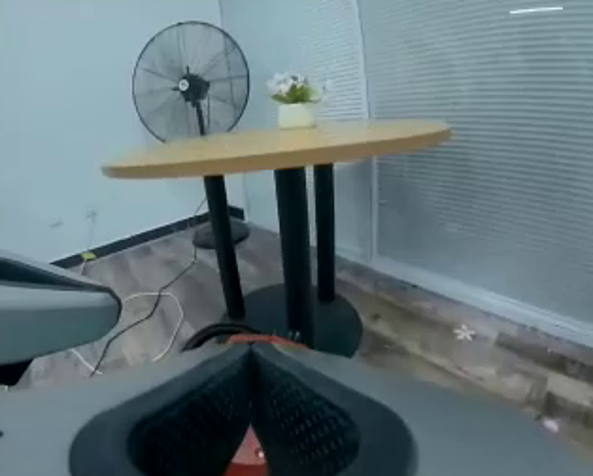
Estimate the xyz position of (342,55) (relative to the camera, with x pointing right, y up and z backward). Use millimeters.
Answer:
(237, 832, -1166)

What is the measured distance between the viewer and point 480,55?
2.640ft

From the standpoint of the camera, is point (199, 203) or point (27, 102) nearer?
point (27, 102)

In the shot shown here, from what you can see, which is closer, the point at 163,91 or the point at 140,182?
the point at 163,91

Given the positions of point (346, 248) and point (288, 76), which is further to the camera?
point (346, 248)

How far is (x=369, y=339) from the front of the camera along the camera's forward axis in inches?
42.02

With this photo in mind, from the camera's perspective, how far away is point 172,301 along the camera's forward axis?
1.33 m

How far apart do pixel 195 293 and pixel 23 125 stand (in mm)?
1522

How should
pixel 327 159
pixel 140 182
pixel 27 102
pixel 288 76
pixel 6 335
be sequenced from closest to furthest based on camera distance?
pixel 6 335
pixel 327 159
pixel 288 76
pixel 27 102
pixel 140 182

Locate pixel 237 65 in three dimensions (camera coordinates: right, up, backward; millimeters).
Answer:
(-379, 1170, -1683)

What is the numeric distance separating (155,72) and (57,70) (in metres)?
0.68

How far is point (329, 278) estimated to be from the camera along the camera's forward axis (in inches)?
47.80

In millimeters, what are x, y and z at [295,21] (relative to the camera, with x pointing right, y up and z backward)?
(29, 1134, -1260)

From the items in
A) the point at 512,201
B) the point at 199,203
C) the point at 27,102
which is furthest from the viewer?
the point at 199,203

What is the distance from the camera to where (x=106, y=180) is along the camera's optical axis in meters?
1.67

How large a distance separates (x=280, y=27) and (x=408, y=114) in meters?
0.90

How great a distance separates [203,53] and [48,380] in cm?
193.7

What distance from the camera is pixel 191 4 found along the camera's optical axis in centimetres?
162.3

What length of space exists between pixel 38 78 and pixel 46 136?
0.39 metres

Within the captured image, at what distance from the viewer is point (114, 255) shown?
179.4 centimetres

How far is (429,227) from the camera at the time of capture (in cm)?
122.4

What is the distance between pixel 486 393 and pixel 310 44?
1618 millimetres

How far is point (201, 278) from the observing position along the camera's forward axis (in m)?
1.51
